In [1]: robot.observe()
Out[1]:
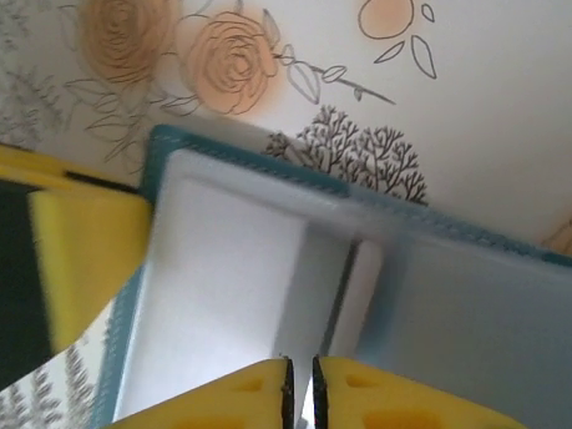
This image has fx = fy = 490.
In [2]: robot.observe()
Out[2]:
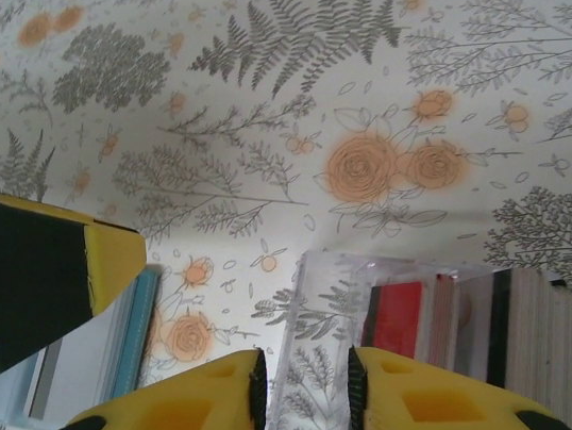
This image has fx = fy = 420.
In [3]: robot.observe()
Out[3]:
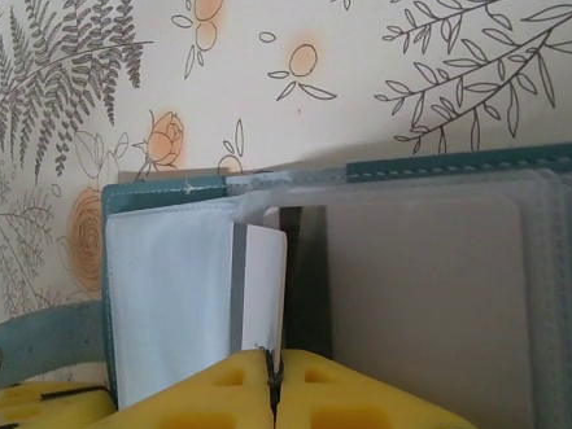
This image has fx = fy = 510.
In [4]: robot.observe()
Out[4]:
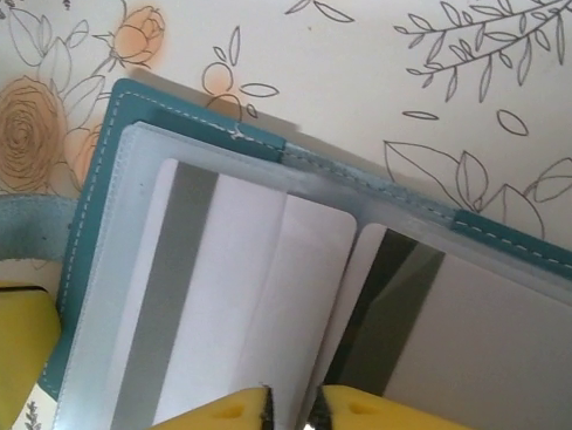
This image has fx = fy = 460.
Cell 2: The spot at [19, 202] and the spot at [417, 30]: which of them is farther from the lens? the spot at [417, 30]
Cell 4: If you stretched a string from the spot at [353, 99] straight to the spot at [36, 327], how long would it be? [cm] 10.9 cm
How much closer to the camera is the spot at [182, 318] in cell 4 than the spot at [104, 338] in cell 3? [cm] 6.0 cm
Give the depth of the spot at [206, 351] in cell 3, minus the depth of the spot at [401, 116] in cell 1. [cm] 2.8 cm
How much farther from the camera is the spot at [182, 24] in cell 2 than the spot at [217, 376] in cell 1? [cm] 21.0 cm
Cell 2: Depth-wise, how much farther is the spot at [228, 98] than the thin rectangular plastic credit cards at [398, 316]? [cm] 13.8 cm
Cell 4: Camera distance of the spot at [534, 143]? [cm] 9.3 cm
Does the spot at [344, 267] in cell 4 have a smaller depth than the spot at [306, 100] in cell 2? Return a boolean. true
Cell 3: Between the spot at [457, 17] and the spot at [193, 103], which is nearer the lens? the spot at [457, 17]
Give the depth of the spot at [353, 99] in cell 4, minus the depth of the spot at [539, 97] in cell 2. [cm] -11.0 cm
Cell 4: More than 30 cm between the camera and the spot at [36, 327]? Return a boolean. false
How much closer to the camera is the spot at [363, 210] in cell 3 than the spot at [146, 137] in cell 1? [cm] 3.5 cm
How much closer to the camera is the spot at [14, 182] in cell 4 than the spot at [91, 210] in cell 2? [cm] 14.8 cm
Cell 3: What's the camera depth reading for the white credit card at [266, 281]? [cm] 10.8 cm
